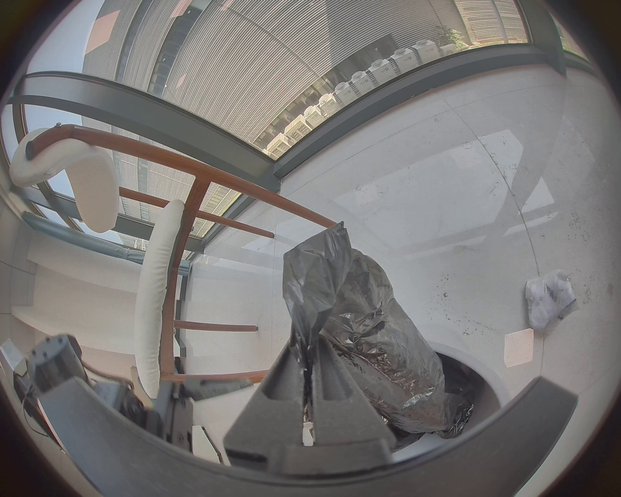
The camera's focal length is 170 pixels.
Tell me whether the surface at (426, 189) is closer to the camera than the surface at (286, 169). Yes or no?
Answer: Yes
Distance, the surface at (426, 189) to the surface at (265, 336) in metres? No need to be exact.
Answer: 0.75
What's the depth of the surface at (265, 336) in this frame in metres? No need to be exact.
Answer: 0.63
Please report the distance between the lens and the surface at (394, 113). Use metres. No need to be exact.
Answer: 0.45
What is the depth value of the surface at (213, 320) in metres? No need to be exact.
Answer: 1.08
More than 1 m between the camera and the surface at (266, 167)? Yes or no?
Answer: No
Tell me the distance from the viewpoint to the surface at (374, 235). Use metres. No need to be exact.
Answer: 0.43
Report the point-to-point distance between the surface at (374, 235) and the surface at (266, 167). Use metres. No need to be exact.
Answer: 0.63
